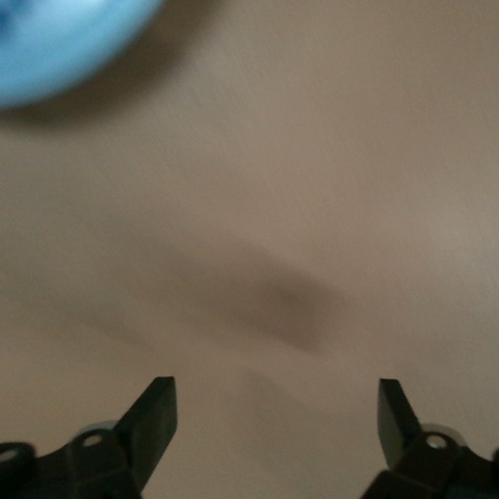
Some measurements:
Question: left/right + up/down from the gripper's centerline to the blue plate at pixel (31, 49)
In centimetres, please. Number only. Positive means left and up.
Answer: (10.1, 14.6)

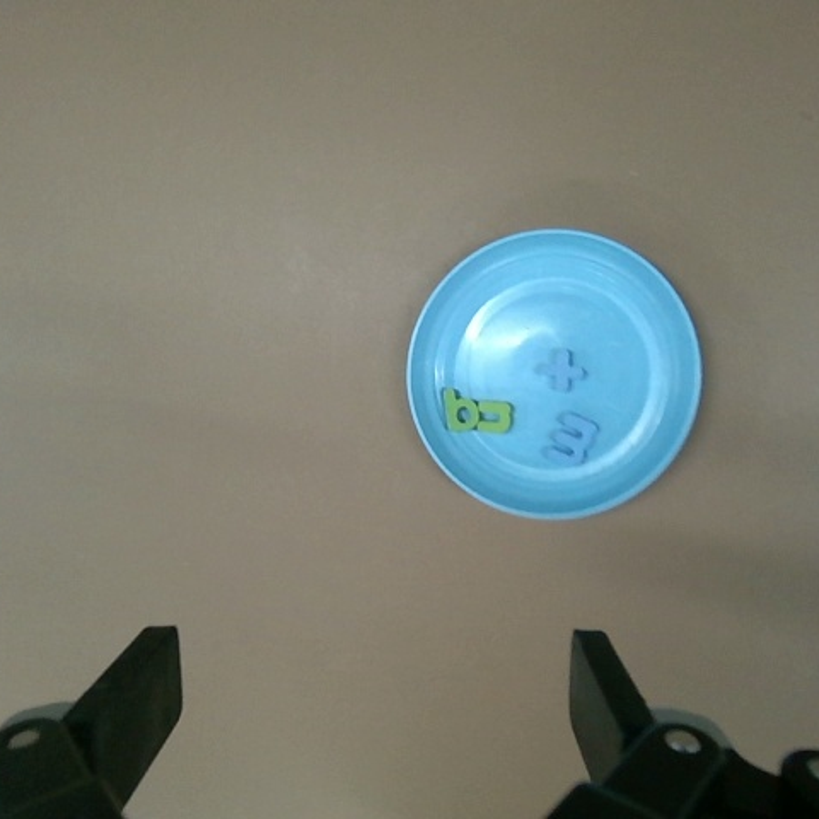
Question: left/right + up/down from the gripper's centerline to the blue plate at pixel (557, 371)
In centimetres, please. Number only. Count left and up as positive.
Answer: (-10.9, 6.8)

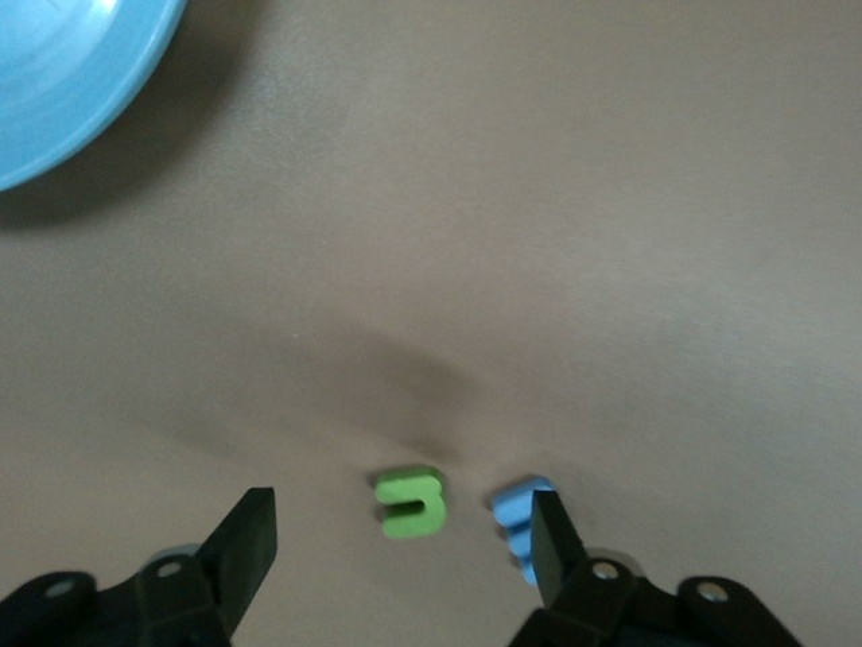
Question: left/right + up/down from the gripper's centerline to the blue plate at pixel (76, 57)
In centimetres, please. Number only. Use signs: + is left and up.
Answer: (9.7, 14.4)

